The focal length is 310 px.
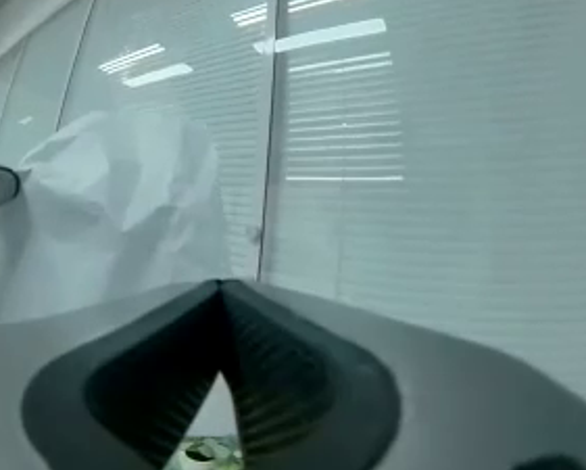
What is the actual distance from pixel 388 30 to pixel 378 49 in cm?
4.9

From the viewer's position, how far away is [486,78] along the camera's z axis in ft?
1.69

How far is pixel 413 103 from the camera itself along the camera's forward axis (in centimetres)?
57.3

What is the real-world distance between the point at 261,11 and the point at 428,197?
614 millimetres

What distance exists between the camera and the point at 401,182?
0.59 meters

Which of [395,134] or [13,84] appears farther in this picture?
[13,84]

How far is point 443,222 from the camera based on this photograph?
0.57m

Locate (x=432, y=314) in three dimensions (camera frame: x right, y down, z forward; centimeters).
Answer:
(24.7, 14.8, 58.5)

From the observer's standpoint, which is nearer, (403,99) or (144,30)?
(403,99)

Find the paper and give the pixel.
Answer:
[107, 207]

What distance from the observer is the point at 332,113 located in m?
0.64

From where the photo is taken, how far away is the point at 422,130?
0.57 meters

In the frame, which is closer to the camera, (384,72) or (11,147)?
(384,72)

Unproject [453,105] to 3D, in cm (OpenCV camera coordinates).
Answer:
(31.1, -21.9, 54.5)

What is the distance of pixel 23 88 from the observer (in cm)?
128.9

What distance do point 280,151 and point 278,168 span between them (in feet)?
0.12

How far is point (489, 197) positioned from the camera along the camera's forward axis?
536mm

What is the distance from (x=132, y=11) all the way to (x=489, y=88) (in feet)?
3.99
